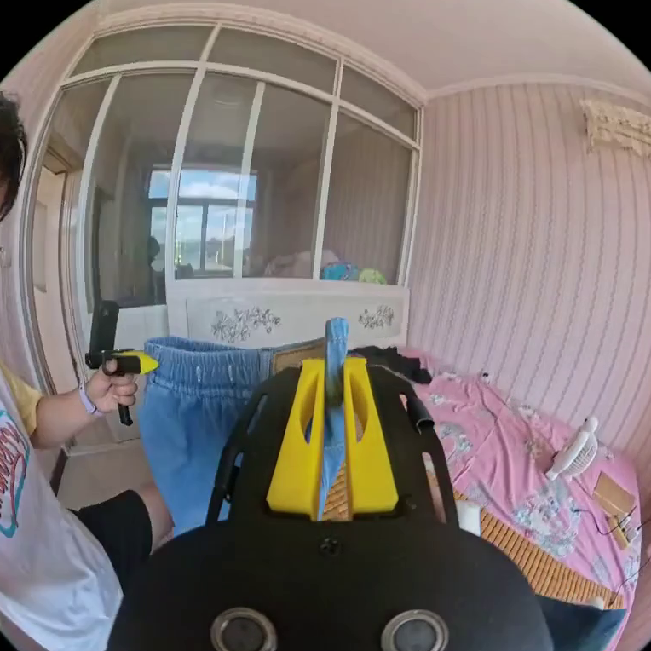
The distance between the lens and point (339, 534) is 4cm.
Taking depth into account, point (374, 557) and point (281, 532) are 2cm apart.
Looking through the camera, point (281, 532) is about 4cm away.
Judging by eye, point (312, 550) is 4cm from the camera.
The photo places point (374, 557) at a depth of 3cm.
